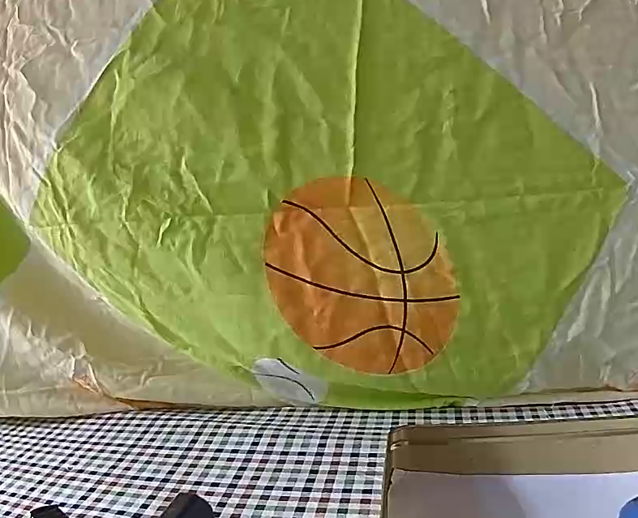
Query: How much distance separates the camera from pixel (524, 200)?
A) 37.6 cm B) 56.8 cm
Result: A
Query: Measured from the camera, is pixel (323, 485) farther than pixel (503, 237)?
A) No B) Yes
Result: A
Query: Work out how far the green basketball-print sheet at (327, 122) is from the camera's viewpoint.
A) 18.3 cm B) 38.1 cm
Result: B
Query: Next, the distance between the green basketball-print sheet at (327, 122) and pixel (323, 485).
A) 26.9 cm B) 9.3 cm C) 15.8 cm D) 45.8 cm
Result: A
Query: Camera distance of pixel (231, 161)?
A) 72.2 cm B) 38.9 cm
Result: B
Query: What distance is there between pixel (319, 361) and pixel (231, 161)?
A) 11.8 cm B) 7.8 cm C) 17.7 cm
Result: C
